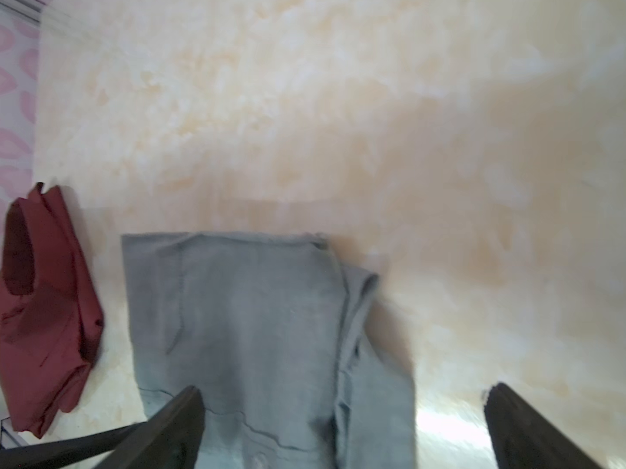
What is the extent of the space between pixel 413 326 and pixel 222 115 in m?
0.232

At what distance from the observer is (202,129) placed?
29.0 cm

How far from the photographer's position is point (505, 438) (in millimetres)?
77

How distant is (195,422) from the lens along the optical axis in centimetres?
9.3

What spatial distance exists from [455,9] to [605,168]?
0.112 metres

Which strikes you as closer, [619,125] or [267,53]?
[619,125]

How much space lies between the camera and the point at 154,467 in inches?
2.94

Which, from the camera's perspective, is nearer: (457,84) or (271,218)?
(457,84)

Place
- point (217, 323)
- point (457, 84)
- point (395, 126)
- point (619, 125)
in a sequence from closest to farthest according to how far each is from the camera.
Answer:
1. point (619, 125)
2. point (457, 84)
3. point (395, 126)
4. point (217, 323)

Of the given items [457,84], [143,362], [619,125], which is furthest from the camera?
[143,362]

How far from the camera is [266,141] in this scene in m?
0.239

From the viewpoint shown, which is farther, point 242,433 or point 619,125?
point 242,433

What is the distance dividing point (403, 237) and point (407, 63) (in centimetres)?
9.9

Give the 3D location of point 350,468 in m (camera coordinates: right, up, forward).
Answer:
(0.022, -0.122, 0.160)

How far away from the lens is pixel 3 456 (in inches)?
6.32

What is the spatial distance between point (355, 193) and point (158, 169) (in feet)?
0.789

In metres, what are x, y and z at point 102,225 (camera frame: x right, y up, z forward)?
(-0.265, 0.011, 0.403)

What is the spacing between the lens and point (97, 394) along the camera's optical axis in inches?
15.47

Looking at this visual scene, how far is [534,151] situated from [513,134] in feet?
0.043

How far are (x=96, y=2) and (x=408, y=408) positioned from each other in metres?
0.608

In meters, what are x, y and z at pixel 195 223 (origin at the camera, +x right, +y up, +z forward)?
(-0.108, 0.009, 0.287)

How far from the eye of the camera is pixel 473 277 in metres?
0.146

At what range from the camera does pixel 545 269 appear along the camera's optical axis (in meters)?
0.128
